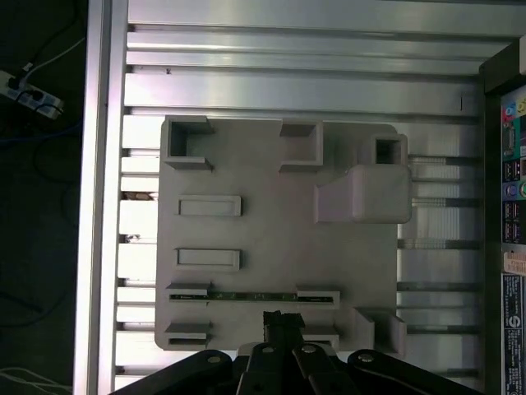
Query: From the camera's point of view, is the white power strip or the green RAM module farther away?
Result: It would be the white power strip.
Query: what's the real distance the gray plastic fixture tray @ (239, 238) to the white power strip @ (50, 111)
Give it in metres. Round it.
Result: About 1.14 m apart.
